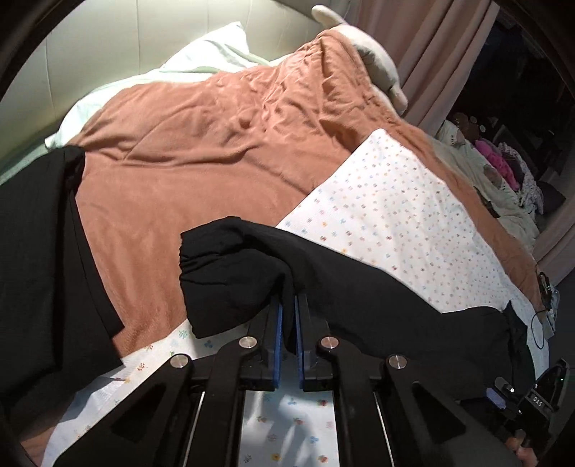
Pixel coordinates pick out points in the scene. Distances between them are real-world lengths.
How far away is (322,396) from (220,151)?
0.320 metres

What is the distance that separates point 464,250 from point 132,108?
27.36 inches

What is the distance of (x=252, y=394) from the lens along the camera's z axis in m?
0.132

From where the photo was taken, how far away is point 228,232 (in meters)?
0.138

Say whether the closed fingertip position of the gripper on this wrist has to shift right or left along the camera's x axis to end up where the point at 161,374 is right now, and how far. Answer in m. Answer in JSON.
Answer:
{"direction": "left", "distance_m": 0.041}

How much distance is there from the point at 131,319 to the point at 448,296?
408 millimetres

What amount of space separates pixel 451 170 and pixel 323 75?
43.3 centimetres

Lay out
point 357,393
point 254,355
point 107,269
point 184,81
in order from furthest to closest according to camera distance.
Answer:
1. point 184,81
2. point 107,269
3. point 254,355
4. point 357,393

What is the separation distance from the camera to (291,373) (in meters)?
0.152

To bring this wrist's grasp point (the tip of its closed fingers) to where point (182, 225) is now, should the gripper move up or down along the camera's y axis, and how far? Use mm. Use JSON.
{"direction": "up", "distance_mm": 54}

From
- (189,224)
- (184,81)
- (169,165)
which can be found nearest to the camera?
(189,224)

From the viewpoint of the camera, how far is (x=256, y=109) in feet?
1.301

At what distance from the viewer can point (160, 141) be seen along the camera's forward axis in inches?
9.95

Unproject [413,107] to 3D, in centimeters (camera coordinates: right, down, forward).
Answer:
(69.9, -75.0, 89.9)

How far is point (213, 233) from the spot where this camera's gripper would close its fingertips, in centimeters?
6.3

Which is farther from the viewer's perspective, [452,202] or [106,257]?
[452,202]

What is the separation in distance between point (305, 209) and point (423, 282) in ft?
0.660

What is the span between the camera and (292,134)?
408 mm

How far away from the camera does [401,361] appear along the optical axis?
63 millimetres

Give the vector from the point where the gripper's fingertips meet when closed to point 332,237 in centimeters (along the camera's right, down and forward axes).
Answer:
(5.5, -4.2, 12.9)

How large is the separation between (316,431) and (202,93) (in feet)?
1.567

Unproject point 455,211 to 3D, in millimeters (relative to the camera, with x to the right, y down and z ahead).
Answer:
(403, -76, 410)

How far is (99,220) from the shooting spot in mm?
179

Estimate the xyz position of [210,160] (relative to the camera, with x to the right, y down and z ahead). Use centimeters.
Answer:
(-10.5, -11.8, 28.5)

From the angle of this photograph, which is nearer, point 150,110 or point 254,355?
point 254,355

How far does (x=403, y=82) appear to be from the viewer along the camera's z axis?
33.02 inches
